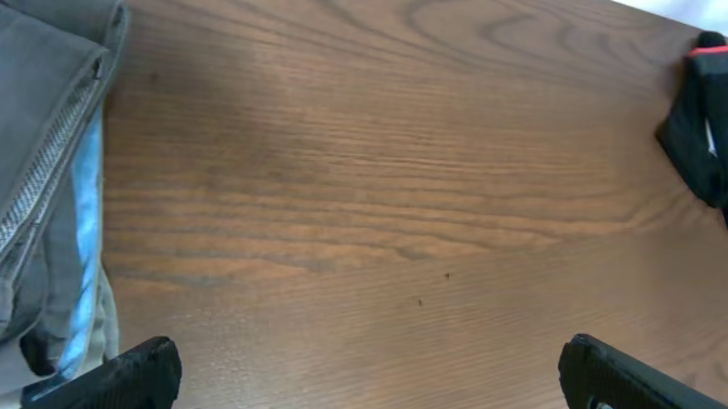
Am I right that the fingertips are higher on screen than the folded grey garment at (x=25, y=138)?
No.
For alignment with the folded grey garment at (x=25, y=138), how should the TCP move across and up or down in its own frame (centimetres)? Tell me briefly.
You'd move 16.2 centimetres to the left and 2.1 centimetres up.
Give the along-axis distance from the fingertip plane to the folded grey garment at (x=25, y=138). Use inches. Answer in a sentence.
Counting only the direction the gripper points, the folded grey garment at (x=25, y=138) is ahead of the jaw tips by 4.5 inches.
